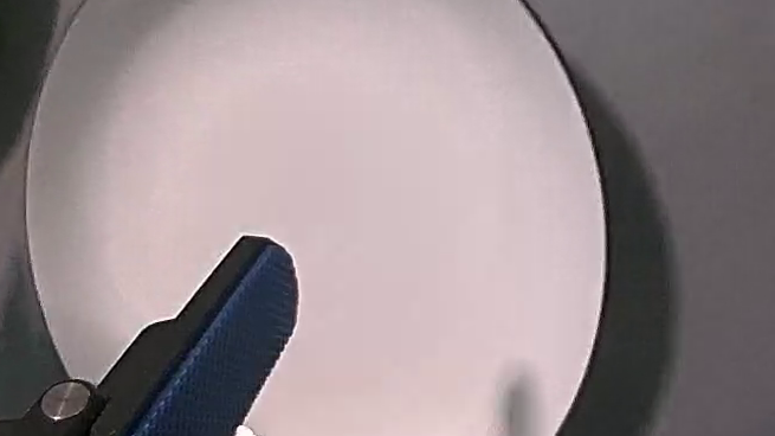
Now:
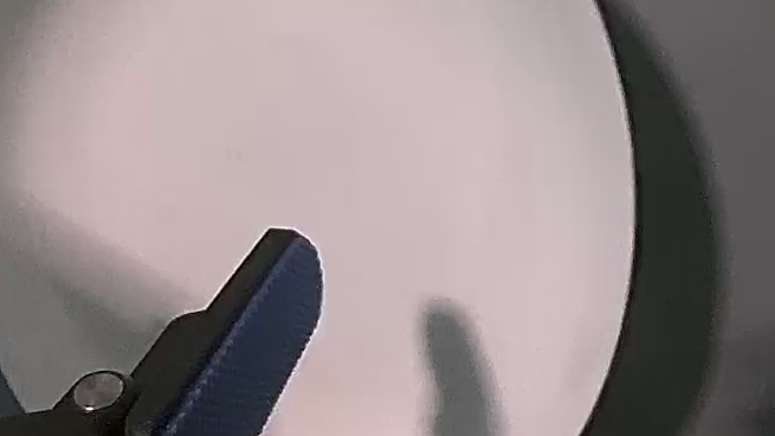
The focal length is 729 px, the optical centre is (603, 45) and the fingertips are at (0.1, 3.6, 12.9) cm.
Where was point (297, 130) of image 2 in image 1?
[322, 193]
